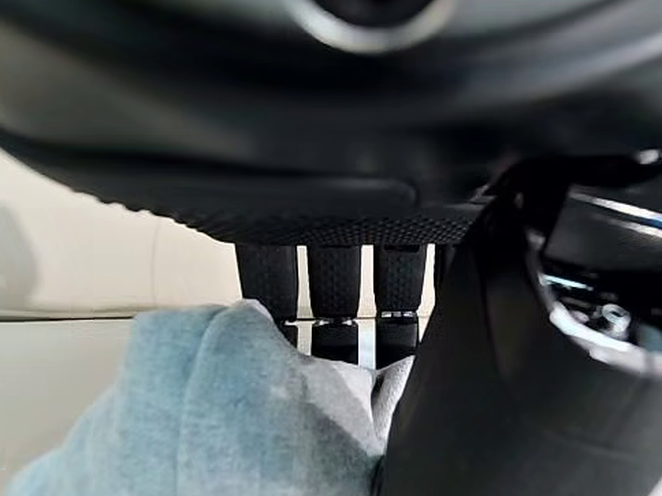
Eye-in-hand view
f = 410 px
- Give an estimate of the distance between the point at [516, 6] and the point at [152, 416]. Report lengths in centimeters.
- 9 cm
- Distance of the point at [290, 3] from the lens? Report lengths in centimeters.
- 4 cm
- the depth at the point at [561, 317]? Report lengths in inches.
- 2 in
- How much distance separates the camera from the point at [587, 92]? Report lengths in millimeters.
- 44 mm
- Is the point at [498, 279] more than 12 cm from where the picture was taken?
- nope
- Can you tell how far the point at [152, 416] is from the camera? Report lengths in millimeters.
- 83 mm
